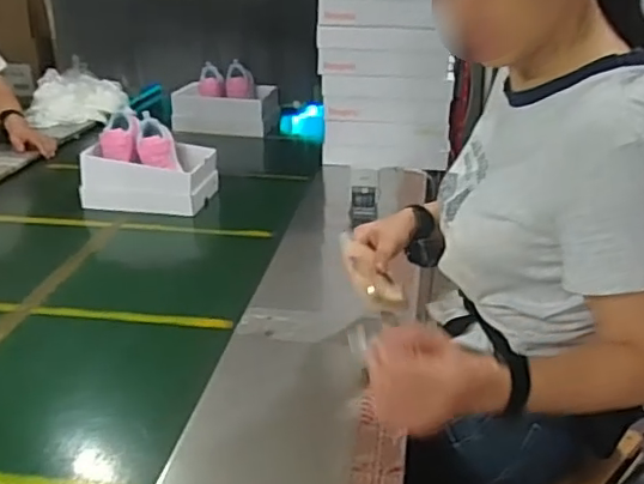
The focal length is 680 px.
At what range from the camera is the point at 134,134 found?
150.8cm

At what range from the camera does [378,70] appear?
158.7 cm

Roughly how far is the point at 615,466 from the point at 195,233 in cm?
93.0

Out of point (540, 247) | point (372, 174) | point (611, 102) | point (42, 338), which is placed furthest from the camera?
point (372, 174)

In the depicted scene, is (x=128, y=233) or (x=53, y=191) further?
(x=53, y=191)

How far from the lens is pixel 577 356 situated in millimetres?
698

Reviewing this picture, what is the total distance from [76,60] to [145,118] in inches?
33.01

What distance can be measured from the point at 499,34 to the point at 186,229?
911 mm

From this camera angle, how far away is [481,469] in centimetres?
90.5

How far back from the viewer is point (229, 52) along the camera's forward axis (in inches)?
83.77

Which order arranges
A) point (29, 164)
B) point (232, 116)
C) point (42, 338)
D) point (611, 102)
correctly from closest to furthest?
1. point (611, 102)
2. point (42, 338)
3. point (29, 164)
4. point (232, 116)

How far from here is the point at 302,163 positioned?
89.49 inches

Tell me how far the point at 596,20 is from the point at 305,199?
103.7 cm

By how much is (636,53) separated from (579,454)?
56.5cm

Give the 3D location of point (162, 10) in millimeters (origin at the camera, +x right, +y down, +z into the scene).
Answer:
(-500, -724, 2118)

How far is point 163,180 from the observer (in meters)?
1.443

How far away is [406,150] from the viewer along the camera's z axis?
5.462 ft

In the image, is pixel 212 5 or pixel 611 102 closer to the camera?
pixel 611 102

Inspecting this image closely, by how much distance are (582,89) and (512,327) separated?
30.6 cm

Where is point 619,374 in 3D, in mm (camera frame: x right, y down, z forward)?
(293, 130, 667)

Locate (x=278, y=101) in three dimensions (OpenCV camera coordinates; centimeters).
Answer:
(-13.8, -44.3, 213.5)

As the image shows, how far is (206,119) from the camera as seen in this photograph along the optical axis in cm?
206.1
